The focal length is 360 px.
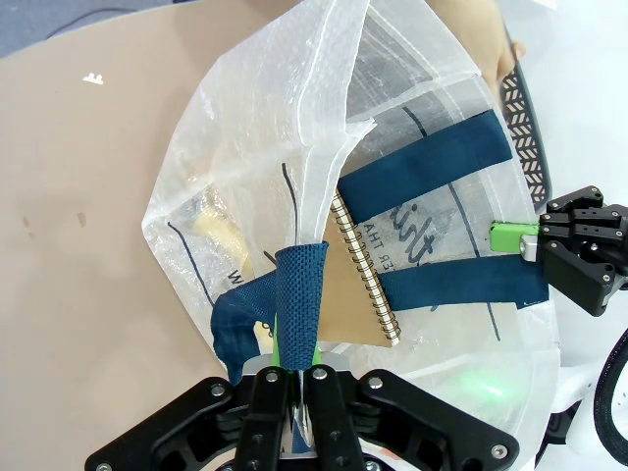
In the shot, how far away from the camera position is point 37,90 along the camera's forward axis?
249mm

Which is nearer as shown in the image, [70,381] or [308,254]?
[308,254]

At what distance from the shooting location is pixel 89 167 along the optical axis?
0.28m

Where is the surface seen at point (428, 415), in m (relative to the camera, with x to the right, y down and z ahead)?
(0.034, 0.048, 0.088)

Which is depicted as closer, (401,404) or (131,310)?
(401,404)

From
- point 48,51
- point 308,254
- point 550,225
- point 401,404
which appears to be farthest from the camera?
point 48,51

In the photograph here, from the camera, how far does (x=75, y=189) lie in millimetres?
276

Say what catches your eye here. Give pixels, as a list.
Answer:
- spiral notebook (353,305)

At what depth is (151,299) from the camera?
31.3cm

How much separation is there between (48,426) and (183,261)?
0.23 m

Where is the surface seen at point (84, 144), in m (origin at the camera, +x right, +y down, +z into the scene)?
(-0.205, -0.091, 0.278)

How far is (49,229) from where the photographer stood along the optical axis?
0.26 meters

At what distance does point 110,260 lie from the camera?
294 mm

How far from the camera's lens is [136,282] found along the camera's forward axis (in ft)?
1.00

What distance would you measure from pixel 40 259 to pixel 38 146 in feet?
0.34

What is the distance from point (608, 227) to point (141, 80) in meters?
0.42

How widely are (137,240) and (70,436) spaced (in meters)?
0.22

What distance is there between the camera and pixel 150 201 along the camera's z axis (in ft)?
0.99
